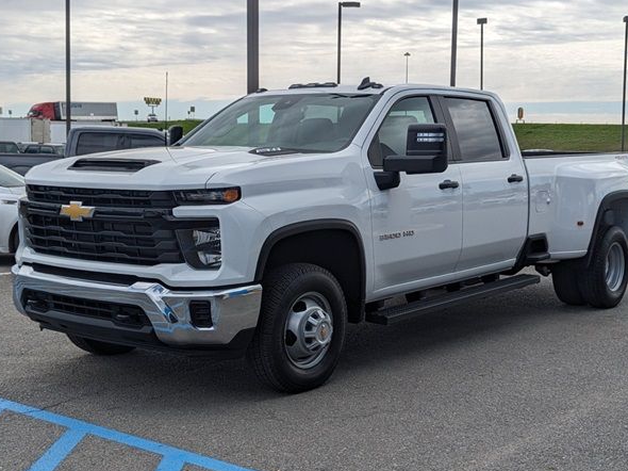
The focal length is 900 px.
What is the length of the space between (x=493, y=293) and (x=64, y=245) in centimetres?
364

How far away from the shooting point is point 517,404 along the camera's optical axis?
18.6 ft

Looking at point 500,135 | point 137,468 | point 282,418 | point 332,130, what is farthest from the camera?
point 500,135

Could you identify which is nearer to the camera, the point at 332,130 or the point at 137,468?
the point at 137,468

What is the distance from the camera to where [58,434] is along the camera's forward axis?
16.8 ft

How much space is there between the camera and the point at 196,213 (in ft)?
17.2

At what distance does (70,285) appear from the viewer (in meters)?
5.61

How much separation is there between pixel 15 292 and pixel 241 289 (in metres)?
1.80

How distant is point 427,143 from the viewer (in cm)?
618

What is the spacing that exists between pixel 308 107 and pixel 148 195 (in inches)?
79.3

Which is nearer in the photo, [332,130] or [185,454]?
[185,454]

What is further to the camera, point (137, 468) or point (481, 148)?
point (481, 148)

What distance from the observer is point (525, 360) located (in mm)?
6874

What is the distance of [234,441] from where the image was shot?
4.97 m

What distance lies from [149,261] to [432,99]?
9.85 ft

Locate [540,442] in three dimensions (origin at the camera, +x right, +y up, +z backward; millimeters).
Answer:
(1242, -1137, -4959)

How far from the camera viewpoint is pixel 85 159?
6.00 metres

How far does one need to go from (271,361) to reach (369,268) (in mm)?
1107

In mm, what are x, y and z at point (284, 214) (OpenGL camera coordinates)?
(-180, 128, -5571)

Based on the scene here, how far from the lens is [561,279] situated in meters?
8.96

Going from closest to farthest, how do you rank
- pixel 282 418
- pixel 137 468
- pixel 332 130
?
pixel 137 468
pixel 282 418
pixel 332 130

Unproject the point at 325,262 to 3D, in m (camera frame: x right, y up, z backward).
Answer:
(0.08, -0.19, -6.21)

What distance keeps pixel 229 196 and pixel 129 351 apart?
226 cm
